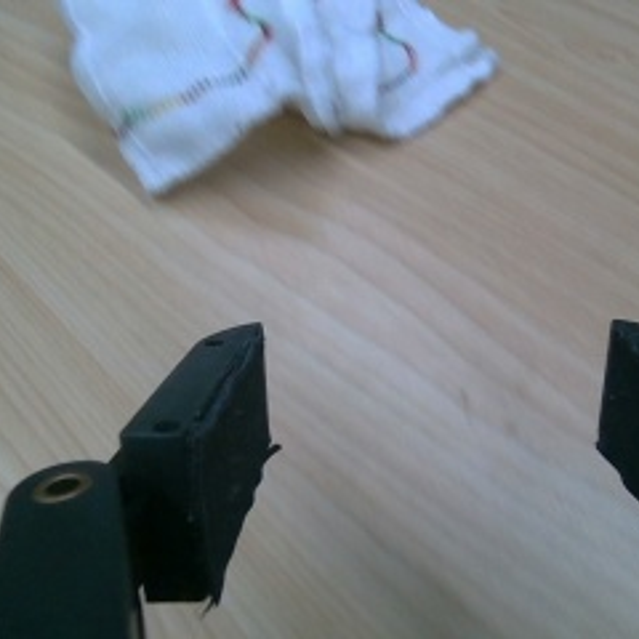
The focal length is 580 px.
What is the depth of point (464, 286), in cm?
19.4
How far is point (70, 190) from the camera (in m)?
0.206
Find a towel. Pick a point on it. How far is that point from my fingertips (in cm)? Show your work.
Where the fingertips would meet: at (430, 353), depth ≈ 11.2 cm
Towel: at (193, 67), depth ≈ 21.2 cm
Forward = object depth - fingertip depth = 21.2 - 11.2 = 10.0 cm
Right of the fingertips ≈ -8.0 cm
Down from the fingertips ≈ -9.9 cm
Straight-line distance = √(forward² + right² + down²) = √(10.0² + (-8.0)² + (-9.9)²) = 16.2 cm
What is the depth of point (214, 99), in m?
0.208
